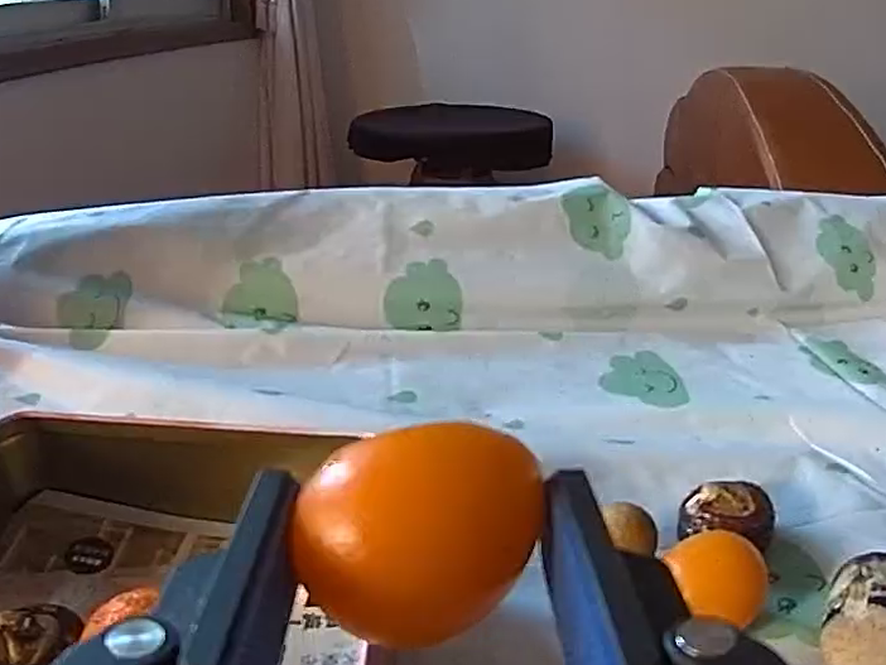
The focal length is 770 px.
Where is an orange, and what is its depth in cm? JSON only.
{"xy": [417, 524], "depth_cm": 10.0}
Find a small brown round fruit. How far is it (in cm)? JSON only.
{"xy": [718, 506], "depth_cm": 25.1}
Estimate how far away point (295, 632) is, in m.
0.221
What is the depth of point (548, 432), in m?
0.334
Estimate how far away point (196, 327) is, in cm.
40.5
